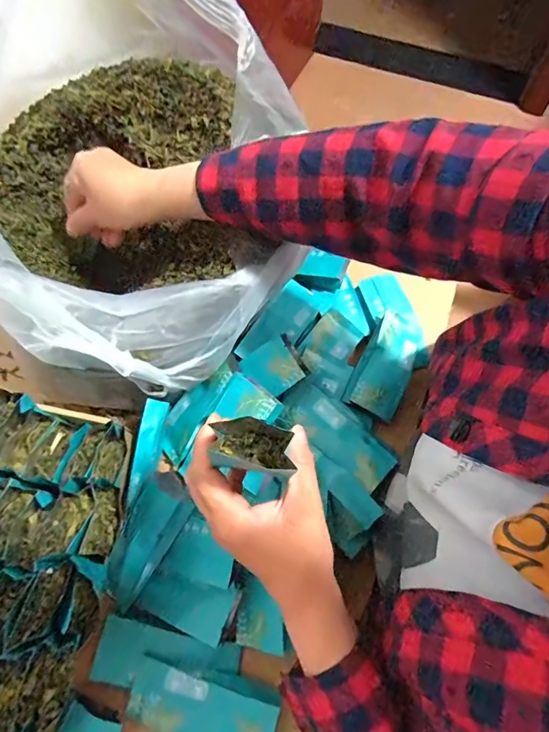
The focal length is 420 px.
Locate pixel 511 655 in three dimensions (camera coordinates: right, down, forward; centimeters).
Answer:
(11.8, 14.4, 20.7)

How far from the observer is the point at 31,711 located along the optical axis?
29.1 centimetres

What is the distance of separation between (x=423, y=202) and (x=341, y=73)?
1.587 metres

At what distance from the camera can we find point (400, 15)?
140.8cm

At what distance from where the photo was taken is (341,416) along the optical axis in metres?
0.445

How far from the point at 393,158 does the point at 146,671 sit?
0.479 metres

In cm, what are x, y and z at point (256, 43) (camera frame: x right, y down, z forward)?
(-1.6, -29.6, 38.4)

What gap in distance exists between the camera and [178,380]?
0.424 metres

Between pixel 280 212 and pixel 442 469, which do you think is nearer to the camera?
pixel 442 469

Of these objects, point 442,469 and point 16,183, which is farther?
point 16,183

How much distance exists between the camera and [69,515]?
347 millimetres

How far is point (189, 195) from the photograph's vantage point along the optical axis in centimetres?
37.2

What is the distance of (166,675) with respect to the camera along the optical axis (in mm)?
383

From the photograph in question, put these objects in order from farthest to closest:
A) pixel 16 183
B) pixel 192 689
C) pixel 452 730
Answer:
pixel 16 183, pixel 192 689, pixel 452 730

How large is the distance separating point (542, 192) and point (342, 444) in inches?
11.08

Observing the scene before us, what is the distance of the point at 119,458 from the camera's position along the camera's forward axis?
366 mm

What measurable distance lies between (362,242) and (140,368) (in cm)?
23.7

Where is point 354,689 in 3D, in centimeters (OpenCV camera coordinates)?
(5.2, 21.1, 27.2)

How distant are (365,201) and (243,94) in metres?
0.187

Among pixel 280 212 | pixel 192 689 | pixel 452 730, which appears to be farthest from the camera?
pixel 192 689

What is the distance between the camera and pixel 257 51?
1.271 ft

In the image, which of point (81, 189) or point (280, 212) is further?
point (81, 189)

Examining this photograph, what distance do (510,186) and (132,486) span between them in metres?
0.399
